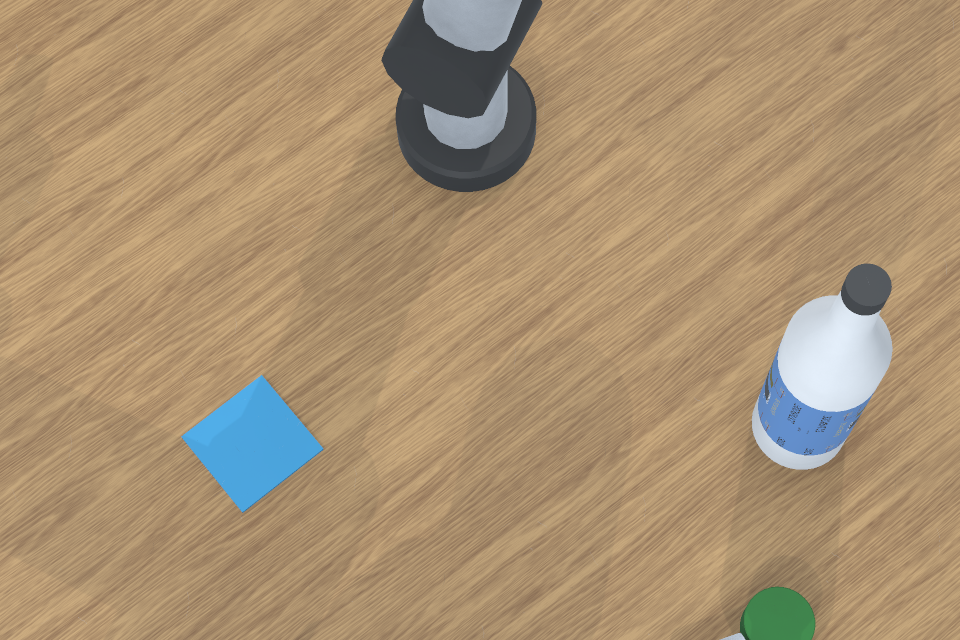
camera depth of the tile at [252, 443] (m): 1.47
distance camera to the surface at [432, 14] (m): 1.35
distance from camera to the bottle at [825, 372] (m): 1.27
estimated 3D distance, the surface at [215, 219] to the bottle at [825, 372] (m): 0.55
the surface at [215, 219] depth estimate (m): 1.54
the surface at [486, 333]–the tile at [252, 443] distance (m): 0.21
depth at the surface at [751, 622] (m): 1.39
